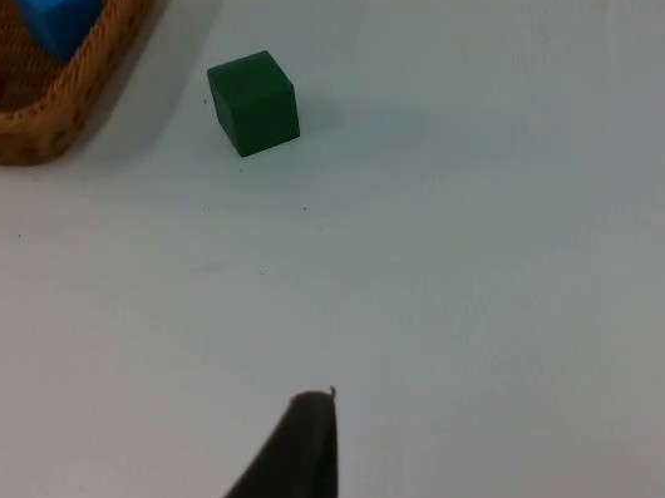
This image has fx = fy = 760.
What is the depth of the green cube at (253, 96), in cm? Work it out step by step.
Physical size ≈ 6.7 cm
Edges: (241, 59), (270, 147)
Size in the image = √((270 - 241)² + (147 - 59)²) = 93 px
Distance from the camera = focal length · physical size / size in the image = 760 · 6.7 / 93 = 54.8 cm
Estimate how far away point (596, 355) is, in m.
0.451
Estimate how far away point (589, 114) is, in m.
0.589
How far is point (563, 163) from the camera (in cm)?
55.5
